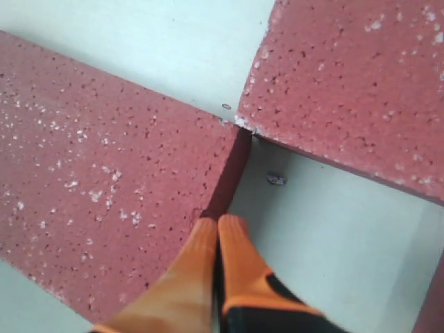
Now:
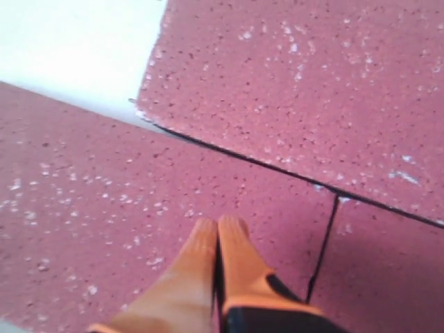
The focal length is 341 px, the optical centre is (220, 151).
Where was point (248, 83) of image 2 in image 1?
[375, 84]
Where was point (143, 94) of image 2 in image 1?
[245, 100]
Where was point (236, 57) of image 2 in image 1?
[360, 53]
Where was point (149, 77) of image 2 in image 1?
[253, 80]
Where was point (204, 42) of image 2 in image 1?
[319, 37]
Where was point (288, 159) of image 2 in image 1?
[430, 181]
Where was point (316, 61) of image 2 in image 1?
out of view
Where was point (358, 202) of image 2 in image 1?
out of view
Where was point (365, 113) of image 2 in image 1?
out of view
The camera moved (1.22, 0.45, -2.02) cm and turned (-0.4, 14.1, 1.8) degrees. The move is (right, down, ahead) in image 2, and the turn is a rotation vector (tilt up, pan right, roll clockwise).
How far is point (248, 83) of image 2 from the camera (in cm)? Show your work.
Same point in image 1: (375, 84)
Lens distortion: small
Corrected for the turn = (375, 84) rotated by (0.4, -14.1, -1.8) degrees = (280, 83)
Shift in x = 280 - 248 = 32 px
Pixels from centre = 280 - 220 = 60 px
Depth = (focal length * move right - pixels from centre * move ahead) / shift = (341 * 1.22 - 60 * (-2.02)) / 32 = (416.02 - (-121.2)) / 32 = 537.22 / 32 = 16.8 cm
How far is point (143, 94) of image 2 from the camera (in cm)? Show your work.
Same point in image 1: (245, 100)
Lens distortion: small
Corrected for the turn = (245, 100) rotated by (0.4, -14.1, -1.8) degrees = (159, 97)
Shift in x = 159 - 143 = 16 px
Pixels from centre = 159 - 220 = -61 px
Depth = (focal length * move right - pixels from centre * move ahead) / shift = (341 * 1.22 - (-61) * (-2.02)) / 16 = (416.02 - 123.22) / 16 = 292.8 / 16 = 18.3 cm
